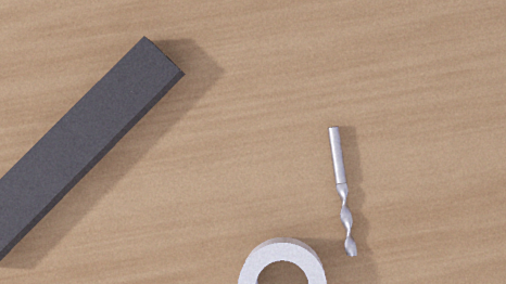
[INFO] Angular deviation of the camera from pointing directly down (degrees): 5°
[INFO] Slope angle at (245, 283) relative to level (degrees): 0°
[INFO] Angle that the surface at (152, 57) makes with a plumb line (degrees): 90°
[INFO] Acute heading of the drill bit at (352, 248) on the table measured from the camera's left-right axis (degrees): 82°
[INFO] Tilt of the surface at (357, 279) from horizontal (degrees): 0°
